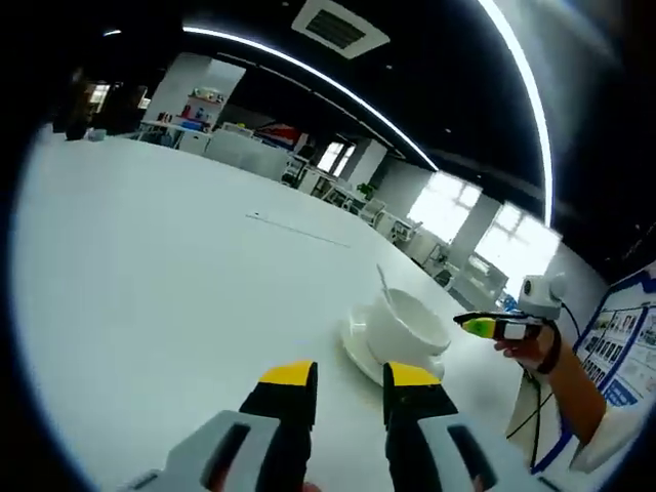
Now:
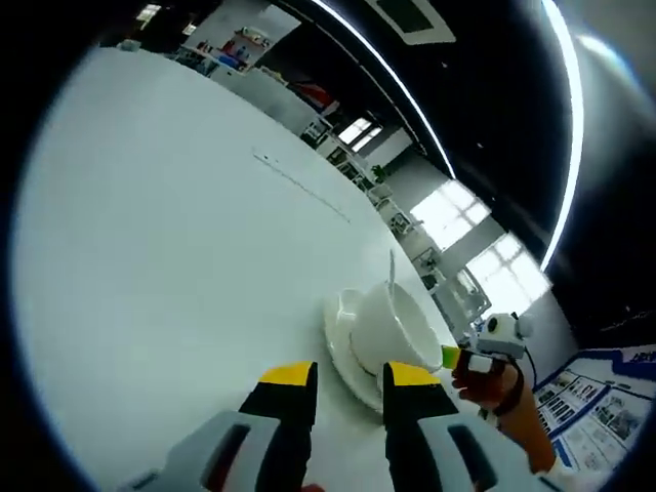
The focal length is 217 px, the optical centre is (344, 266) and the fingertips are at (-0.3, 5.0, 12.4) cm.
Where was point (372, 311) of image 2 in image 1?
[378, 317]
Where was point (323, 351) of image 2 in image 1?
[347, 361]
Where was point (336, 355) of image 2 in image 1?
[361, 363]
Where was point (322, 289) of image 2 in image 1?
[335, 312]
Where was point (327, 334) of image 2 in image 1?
[347, 347]
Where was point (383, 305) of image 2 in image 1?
[385, 311]
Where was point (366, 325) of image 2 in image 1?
[377, 331]
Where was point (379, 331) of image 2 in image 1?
[390, 334]
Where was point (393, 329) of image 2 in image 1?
[400, 330]
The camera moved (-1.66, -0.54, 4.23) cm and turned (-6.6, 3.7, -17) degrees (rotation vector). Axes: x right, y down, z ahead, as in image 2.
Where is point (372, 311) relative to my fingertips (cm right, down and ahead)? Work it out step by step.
Match in image 1: (378, 317)
Lens distortion: small
Without the rotation = (378, 317) rotated by (6.6, -3.7, 17) degrees = (351, 297)
Shift in x = 351 - 372 = -21 px
Pixels from centre = 351 - 344 = 7 px
Depth = (focal length * move right - pixels from centre * move ahead) / shift = (217 * (-1.66) - 7 * 4.23) / (-21) = (-360.22 - 29.61) / (-21) = -389.83 / (-21) = 18.6 cm
Right of the camera = (x - centre x) * depth / focal length = (372 - 344) * 18.6 / 217 = 2.4 cm
Down from the camera = (y - centre y) * depth / focal length = (311 - 266) * 18.6 / 217 = 3.9 cm
From the fingertips = (right, down, depth) - fingertips = (2.4, 3.9, 18.6) - (-0.3, 5.0, 12.4) = (2.7, -1.1, 6.2) cm
Would closing now pinch that exact spot? no
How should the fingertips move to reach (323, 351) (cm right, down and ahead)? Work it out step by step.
Match in image 1: (347, 361)
Lens distortion: too large to triangulate
Depth by eye: about 18.8 cm
Right of the camera: about -1.9 cm
Down from the camera: about 7.8 cm
From the fingertips = (right, down, depth) - fingertips = (-1.9, 7.8, 18.8) - (-0.3, 5.0, 12.4) = (-1.6, 2.8, 6.4) cm
Would closing now pinch that exact spot? no
